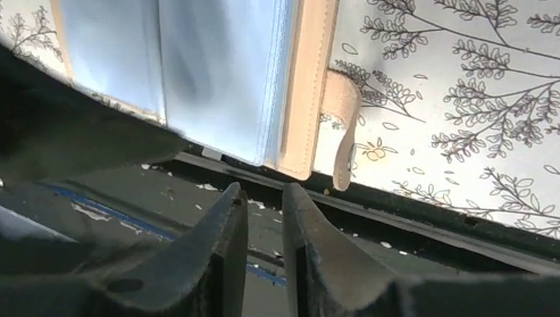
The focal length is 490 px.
The direct distance between the surface at (318, 92) and the surface at (165, 121) works out to 9.5cm.
Measured from the camera, the surface at (84, 10) is 24.0cm away.
The surface at (144, 241) is at a depth of 36.1cm.
The picture puts the surface at (490, 16) at a depth of 16.0cm.
The vector from the surface at (144, 241) to the surface at (490, 16) has a length of 28.3cm.
The distance between the lens and the surface at (274, 293) is 31.8cm.
In this image, the depth of the surface at (484, 66) is roughly 17.1cm.
The surface at (165, 121) is at a depth of 26.2cm.
